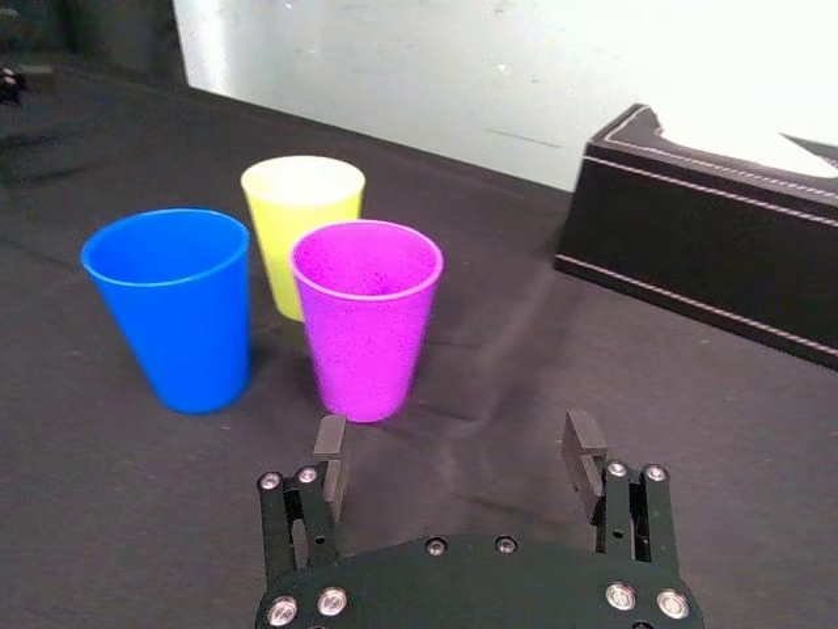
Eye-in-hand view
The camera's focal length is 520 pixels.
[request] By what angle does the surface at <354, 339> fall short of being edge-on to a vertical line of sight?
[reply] About 7 degrees
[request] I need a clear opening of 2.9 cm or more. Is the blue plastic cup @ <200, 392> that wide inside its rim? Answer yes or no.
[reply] Yes
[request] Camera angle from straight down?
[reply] About 53 degrees
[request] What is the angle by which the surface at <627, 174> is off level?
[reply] About 90 degrees
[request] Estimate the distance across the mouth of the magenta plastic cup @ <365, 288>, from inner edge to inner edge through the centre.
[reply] About 6.1 cm
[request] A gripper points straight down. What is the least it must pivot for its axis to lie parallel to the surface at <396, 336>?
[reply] About 8 degrees
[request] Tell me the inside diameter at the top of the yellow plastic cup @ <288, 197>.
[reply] About 5.8 cm
